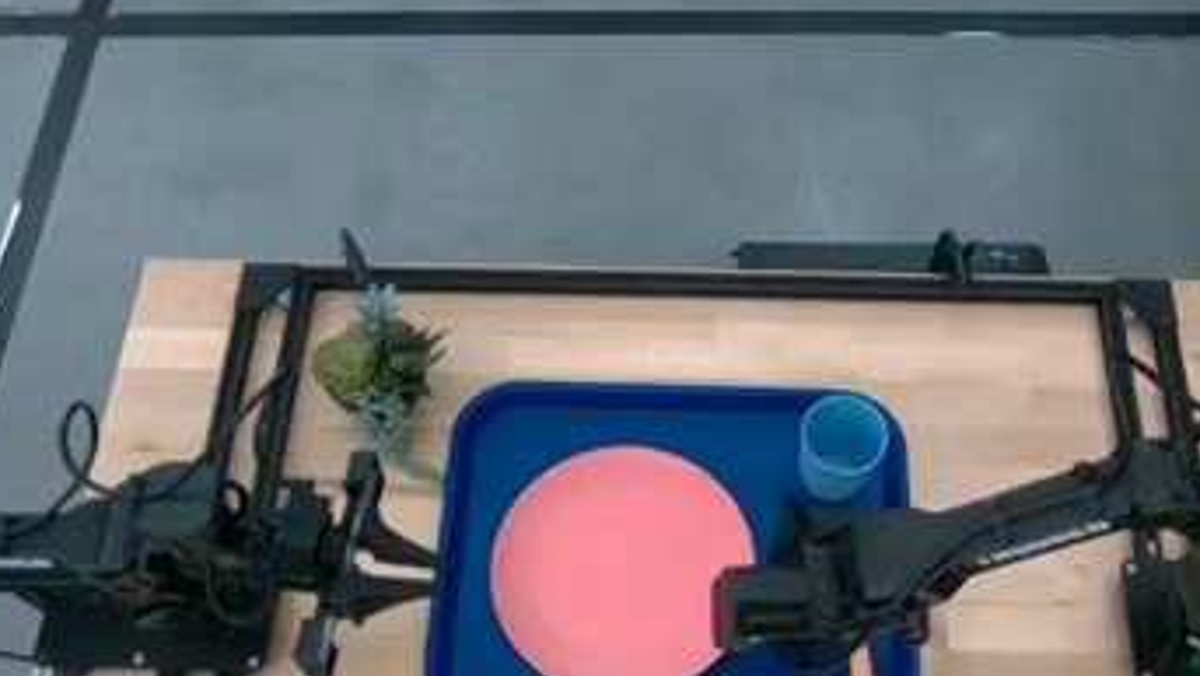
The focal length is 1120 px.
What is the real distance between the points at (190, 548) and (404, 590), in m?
0.16
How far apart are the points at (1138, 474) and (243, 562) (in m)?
0.65
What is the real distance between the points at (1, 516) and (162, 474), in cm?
17.7
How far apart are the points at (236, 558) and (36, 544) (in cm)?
15.8
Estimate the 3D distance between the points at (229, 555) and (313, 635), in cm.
10.1
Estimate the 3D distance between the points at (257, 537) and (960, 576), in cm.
53.0
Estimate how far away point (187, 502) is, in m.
0.80
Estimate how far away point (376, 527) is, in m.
0.88
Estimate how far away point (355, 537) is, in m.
0.89
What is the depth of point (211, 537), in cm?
81.7
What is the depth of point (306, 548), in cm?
81.4
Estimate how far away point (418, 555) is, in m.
0.89
